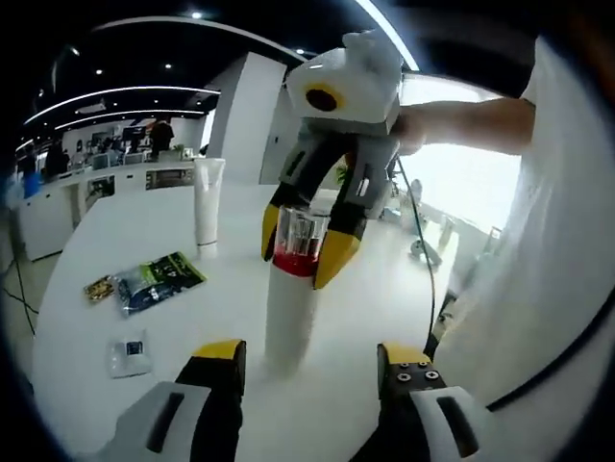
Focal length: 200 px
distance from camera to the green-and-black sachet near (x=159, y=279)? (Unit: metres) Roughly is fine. 0.26
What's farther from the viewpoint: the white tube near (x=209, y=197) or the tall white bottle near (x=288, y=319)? white tube
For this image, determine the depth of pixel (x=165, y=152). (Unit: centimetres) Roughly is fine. 237
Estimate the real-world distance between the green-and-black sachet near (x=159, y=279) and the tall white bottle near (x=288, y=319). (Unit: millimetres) 250
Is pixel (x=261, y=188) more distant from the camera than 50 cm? yes
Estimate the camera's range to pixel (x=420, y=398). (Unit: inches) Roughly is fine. 2
